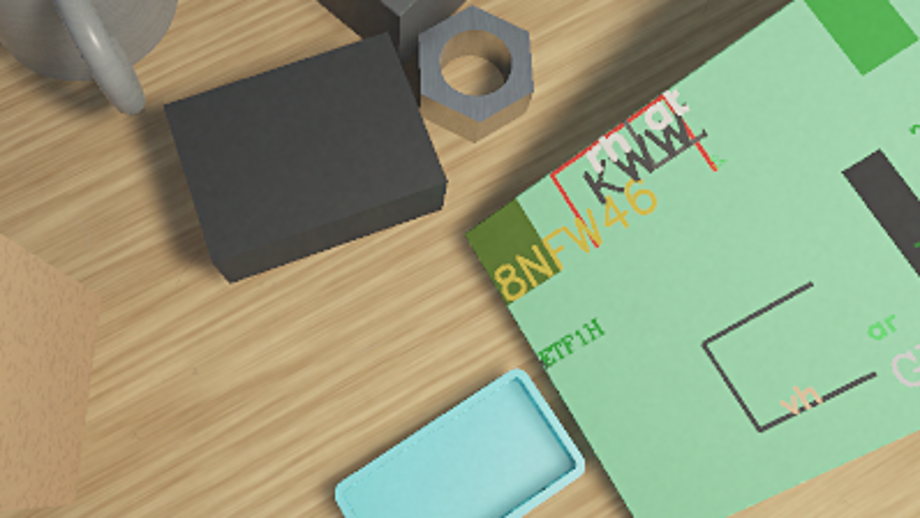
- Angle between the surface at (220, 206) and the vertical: 90°
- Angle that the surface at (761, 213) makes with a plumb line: 55°
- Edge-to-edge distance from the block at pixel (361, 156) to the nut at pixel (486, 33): 0.5 centimeters
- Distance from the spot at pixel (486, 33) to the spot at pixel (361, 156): 6.7 centimeters
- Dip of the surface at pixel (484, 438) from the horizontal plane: 0°
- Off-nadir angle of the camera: 14°
